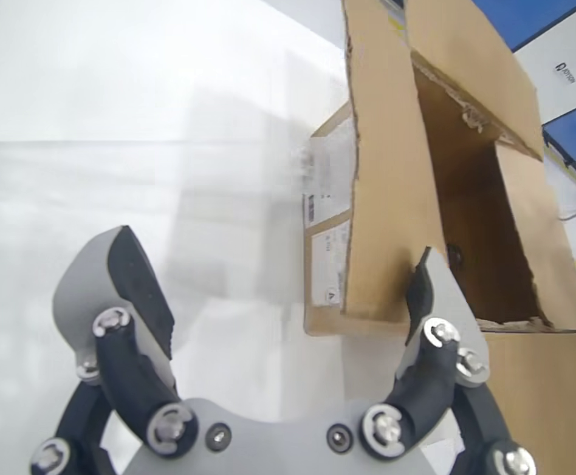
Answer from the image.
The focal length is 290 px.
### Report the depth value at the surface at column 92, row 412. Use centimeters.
Roughly 7.2 cm

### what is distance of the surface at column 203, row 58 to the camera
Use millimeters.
Roughly 319 mm

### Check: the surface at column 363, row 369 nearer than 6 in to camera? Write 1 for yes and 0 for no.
0

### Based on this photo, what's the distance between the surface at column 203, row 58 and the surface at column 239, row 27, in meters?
Roughly 0.089 m

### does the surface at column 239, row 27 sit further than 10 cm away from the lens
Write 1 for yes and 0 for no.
1

